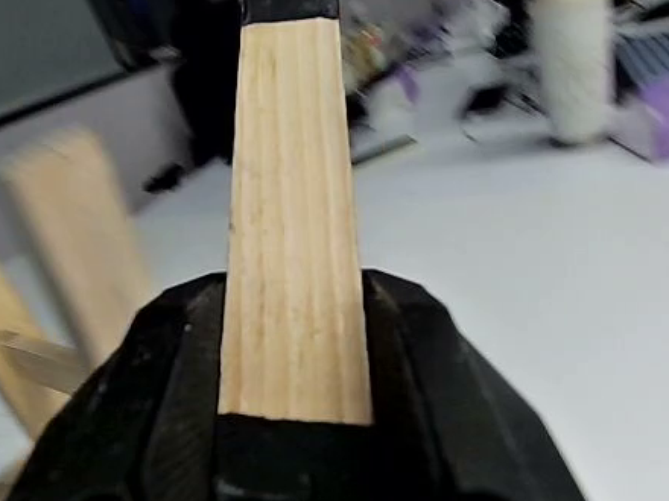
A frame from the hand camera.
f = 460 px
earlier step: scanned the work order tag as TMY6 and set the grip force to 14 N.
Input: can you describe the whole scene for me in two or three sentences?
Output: a pale piece of wood is held upright between dark gripper fingers, right in front of the camera. behind it is a white surface with more light wooden pieces on the left. farther back there's a blurry jumble of items, including a whitish cylinder and something purple.
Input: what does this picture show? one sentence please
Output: a close-up of a black gripper holding a light wooden piece over a white surface, with blurry clutter in the background.
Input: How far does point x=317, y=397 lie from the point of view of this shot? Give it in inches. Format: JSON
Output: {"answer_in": 3.1}
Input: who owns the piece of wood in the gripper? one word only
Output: unknown
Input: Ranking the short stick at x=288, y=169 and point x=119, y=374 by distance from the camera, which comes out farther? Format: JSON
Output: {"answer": "short stick at x=288, y=169"}
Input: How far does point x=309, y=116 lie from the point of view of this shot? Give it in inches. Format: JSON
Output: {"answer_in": 4.4}
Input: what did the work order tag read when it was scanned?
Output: it read TMY6
